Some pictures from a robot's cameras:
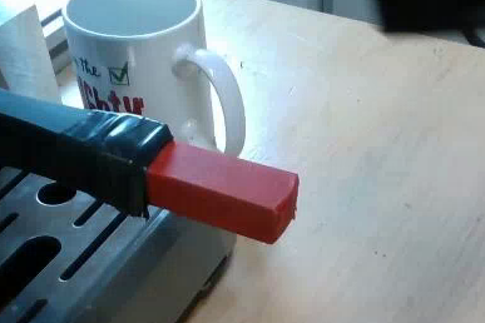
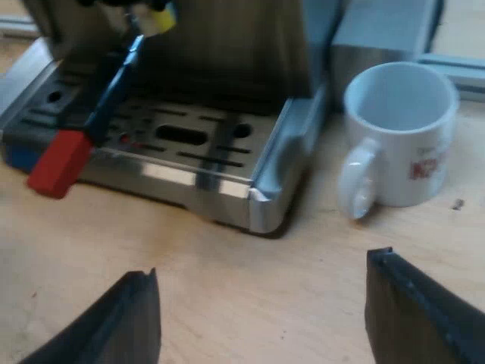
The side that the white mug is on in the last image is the right.
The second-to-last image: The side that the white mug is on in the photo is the left.
